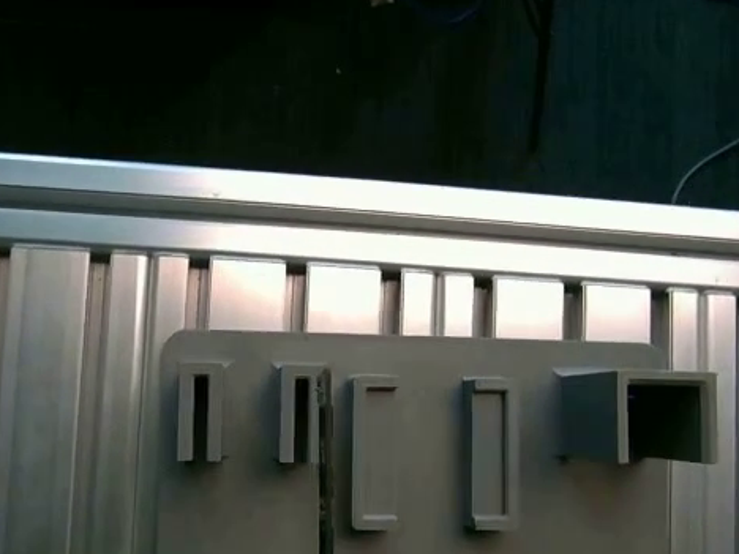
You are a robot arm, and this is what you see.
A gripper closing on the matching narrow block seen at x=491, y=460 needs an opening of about 2.0 cm.
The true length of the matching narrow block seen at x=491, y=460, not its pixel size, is 5.8 cm.
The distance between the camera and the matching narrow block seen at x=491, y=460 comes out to 24.1 cm.
